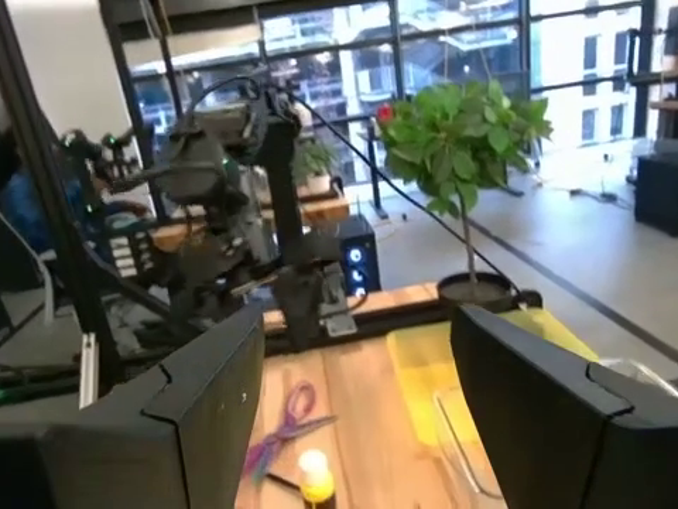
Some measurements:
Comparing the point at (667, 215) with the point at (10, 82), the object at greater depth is the point at (667, 215).
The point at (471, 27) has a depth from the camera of 3.9 meters.
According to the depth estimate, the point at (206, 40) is 3.5 meters from the camera.
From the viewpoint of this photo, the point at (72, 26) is 2.6 meters away.
